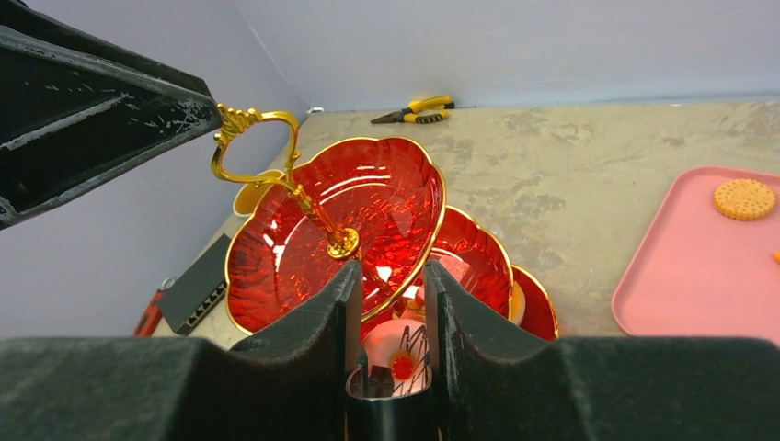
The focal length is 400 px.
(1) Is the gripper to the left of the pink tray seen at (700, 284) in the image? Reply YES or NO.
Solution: YES
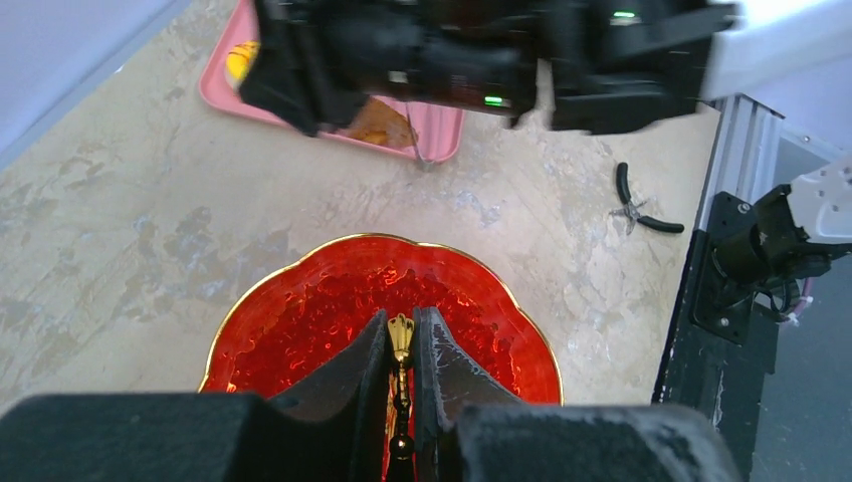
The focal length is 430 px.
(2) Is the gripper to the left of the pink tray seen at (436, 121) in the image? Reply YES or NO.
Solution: YES
